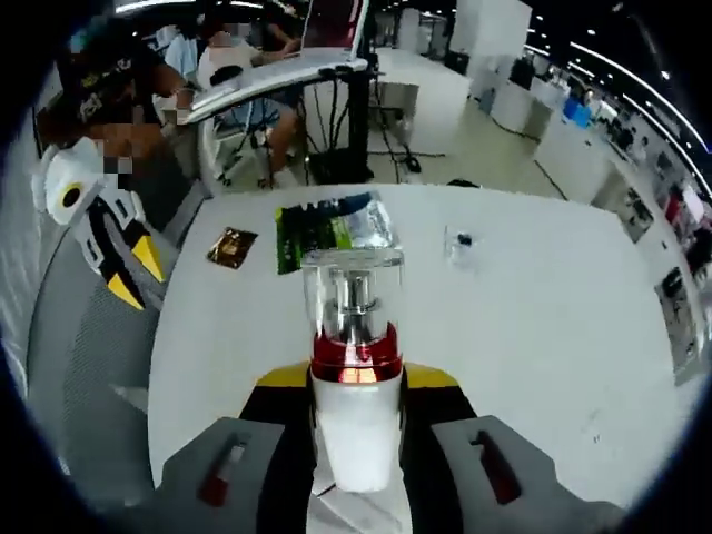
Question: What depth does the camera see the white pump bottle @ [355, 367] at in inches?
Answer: around 3.2 inches

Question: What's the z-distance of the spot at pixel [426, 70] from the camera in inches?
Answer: around 46.5 inches

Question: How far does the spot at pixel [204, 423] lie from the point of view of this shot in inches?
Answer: around 6.6 inches

